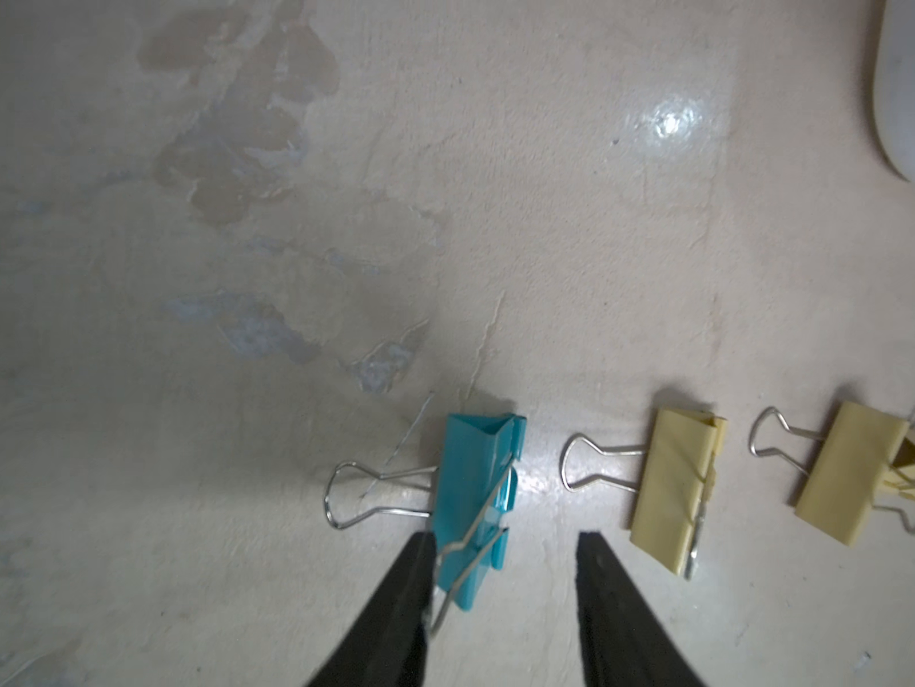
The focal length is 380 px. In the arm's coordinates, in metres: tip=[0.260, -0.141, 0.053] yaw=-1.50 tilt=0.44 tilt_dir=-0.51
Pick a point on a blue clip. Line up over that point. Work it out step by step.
Blue clip: at (483, 442)
Where the gripper would land: (493, 512)
Offset right in the image ~ -0.003 m
Offset up in the image ~ 0.020 m
Image right, in the arm's axes = (cos(yaw), sin(yaw)) = (cos(-1.50), sin(-1.50)) = (0.071, -0.997)
Image up, in the arm's axes = (-sin(yaw), cos(yaw)) = (0.997, 0.071)
Move = offset right * image right + offset up * image up = -0.003 * (0.071, -0.997) + 0.020 * (0.997, 0.071) = (0.020, 0.004) m
Goal = tip + move = (0.260, -0.141) + (0.020, 0.004) = (0.280, -0.137) m
Length of the move = sqrt(0.020**2 + 0.004**2) = 0.02040 m
Lined up before moving (within 0.02 m)? 0.02040 >= 0.02, so no
